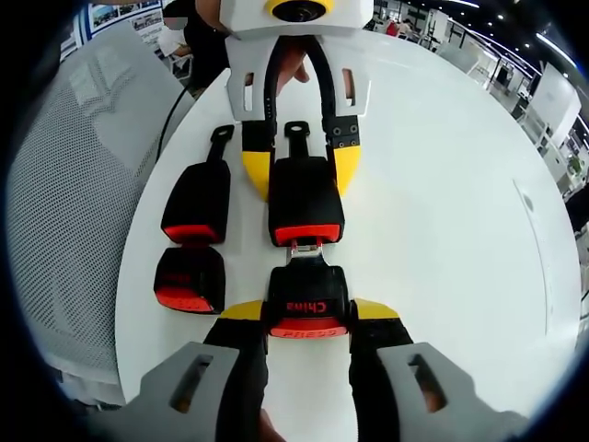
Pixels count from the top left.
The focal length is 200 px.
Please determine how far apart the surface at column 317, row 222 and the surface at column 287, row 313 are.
5.8 centimeters
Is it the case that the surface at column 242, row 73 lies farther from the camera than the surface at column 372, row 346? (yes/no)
yes
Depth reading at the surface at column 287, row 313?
10.1 centimeters
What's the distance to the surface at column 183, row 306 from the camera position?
10.3 centimeters
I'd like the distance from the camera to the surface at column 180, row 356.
4.9 centimeters
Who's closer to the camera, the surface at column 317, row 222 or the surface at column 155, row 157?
the surface at column 317, row 222
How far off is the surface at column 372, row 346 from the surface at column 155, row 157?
30.5 centimeters
